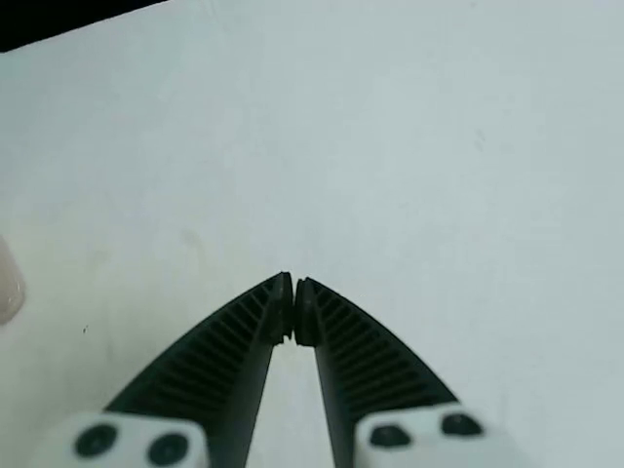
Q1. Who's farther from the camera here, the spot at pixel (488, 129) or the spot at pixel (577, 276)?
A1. the spot at pixel (488, 129)

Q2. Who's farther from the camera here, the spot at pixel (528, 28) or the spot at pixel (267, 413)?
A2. the spot at pixel (528, 28)

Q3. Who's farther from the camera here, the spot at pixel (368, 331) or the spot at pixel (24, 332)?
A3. the spot at pixel (24, 332)

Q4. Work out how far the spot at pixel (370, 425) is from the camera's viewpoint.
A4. 7.7 centimetres

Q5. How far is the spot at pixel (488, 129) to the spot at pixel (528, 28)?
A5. 10.3 centimetres

